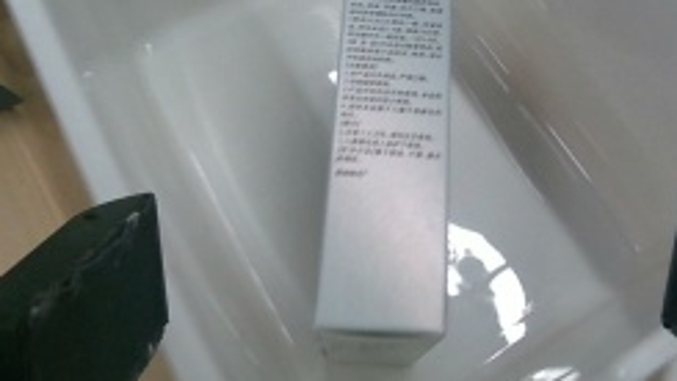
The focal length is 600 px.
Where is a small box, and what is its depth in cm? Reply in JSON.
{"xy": [385, 147], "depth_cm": 17.1}
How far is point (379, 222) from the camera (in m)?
0.16
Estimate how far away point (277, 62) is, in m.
0.29
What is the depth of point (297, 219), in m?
0.27
